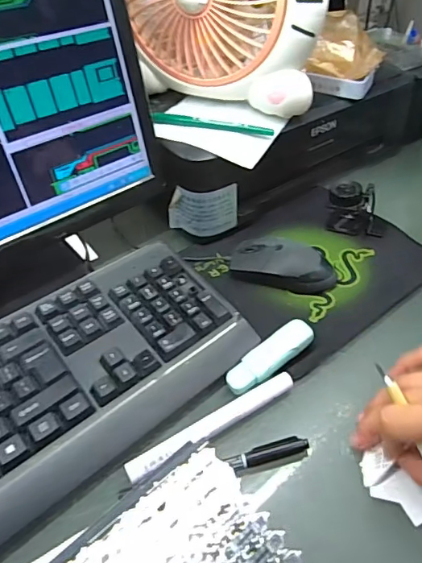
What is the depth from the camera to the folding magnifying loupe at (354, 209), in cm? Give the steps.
Opposite edges: (354, 181), (354, 236)
Actual size parallel to the image plane ~ 6.6 cm
Size in pixels = 236 - 181 = 55 px
Focal length ~ 470 px
Distance = focal length * actual size / size in pixels = 470 * 6.6 / 55 = 56.4 cm
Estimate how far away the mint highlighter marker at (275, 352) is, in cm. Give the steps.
Opposite edges: (229, 388), (310, 326)
Actual size parallel to the image plane ~ 9.1 cm
Size in pixels = sqrt((310 - 229)**2 + (388 - 326)**2) = 102 px
Distance = focal length * actual size / size in pixels = 470 * 9.1 / 102 = 41.9 cm
